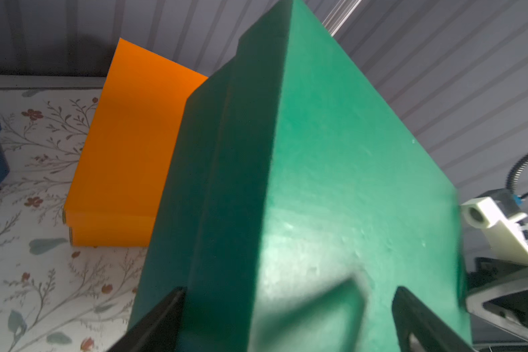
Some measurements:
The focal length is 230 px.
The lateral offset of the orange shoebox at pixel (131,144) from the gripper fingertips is 18.7 cm left.
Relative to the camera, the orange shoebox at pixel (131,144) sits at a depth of 26.7 cm.
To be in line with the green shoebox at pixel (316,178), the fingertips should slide 1.1 cm right.
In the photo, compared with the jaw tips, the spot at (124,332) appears lower.
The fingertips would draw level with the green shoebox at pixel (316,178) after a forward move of 1.8 cm.
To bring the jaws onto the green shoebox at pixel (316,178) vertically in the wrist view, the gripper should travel 4.4 cm up.
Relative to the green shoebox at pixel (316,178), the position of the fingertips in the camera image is lower.
